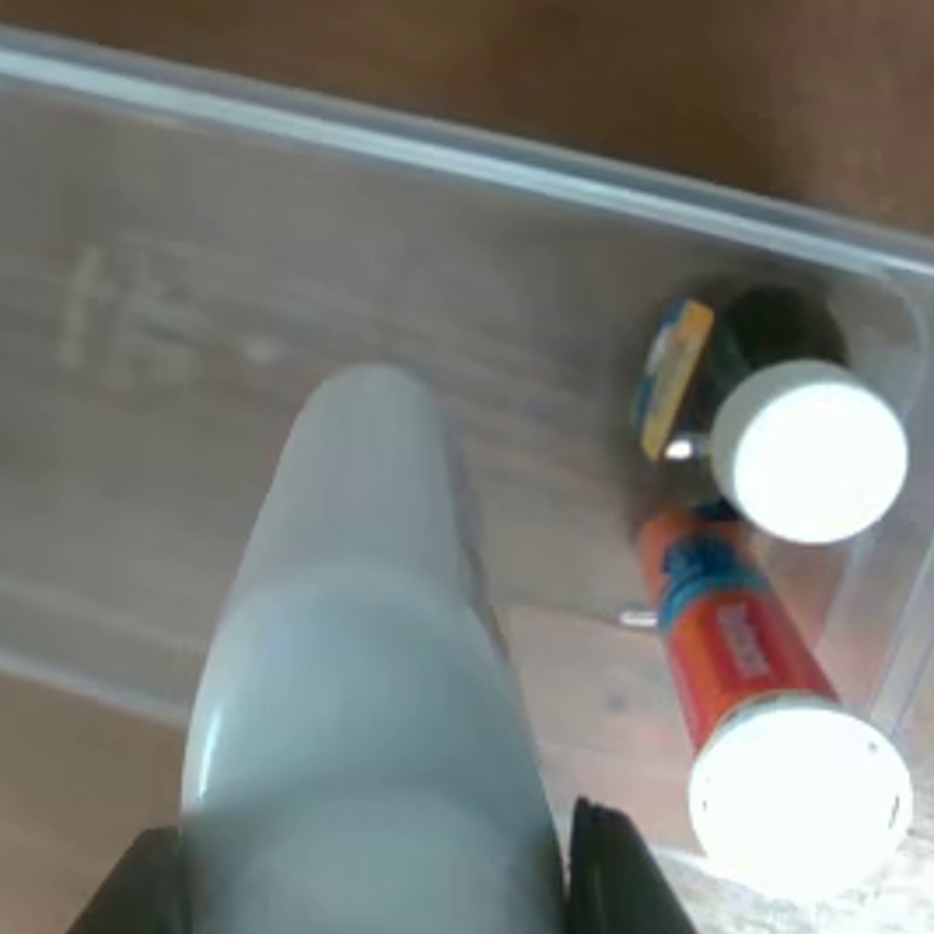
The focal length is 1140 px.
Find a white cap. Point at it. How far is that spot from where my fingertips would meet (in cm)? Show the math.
Where the fingertips would meet: at (309, 892), depth ≈ 9.5 cm
White cap: at (806, 439), depth ≈ 19.4 cm
Forward = object depth - fingertip depth = 19.4 - 9.5 = 9.9 cm
Right of the fingertips ≈ 8.5 cm
Down from the fingertips ≈ -4.1 cm
Straight-line distance = √(forward² + right² + down²) = √(9.9² + 8.5² + (-4.1)²) = 13.7 cm
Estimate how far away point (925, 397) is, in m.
0.226
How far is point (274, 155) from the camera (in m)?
0.315
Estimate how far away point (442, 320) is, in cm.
31.6
